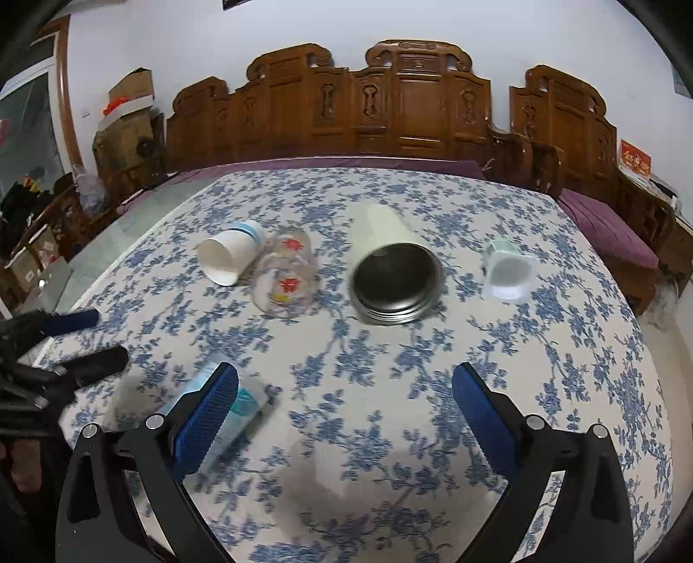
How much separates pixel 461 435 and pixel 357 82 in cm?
143.3

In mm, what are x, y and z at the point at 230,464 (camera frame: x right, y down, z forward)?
(-91, 136, 165)

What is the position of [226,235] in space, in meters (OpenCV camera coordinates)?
(-0.148, -0.070, 0.305)

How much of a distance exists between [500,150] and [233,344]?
1.049 m

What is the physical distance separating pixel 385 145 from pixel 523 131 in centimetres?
71.6

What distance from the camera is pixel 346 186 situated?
557 mm

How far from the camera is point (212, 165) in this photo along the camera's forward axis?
1463 mm

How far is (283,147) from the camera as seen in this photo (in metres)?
1.292

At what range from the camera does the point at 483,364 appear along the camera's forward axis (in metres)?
0.219

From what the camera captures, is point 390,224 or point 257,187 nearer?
point 390,224

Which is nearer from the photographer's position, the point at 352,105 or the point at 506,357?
the point at 506,357

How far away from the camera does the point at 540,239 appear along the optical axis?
374 millimetres

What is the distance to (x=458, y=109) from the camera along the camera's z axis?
37.79 inches

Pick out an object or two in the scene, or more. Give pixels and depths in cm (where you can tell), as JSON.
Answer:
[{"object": "carved wooden bench", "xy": [390, 113], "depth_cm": 106.8}, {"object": "small clear plastic cup", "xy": [507, 271]}, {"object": "blue-flowered tablecloth", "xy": [368, 433], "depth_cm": 18.5}, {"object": "pale green steel-lined tumbler", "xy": [390, 269], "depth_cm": 26.8}, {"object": "blue label", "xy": [243, 403], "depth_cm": 17.7}, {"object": "white paper cup", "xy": [228, 256], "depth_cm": 30.6}]

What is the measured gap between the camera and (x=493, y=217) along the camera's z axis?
430 millimetres

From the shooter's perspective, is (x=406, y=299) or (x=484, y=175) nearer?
(x=406, y=299)

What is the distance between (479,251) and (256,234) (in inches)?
12.50

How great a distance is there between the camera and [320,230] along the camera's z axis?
0.412 meters
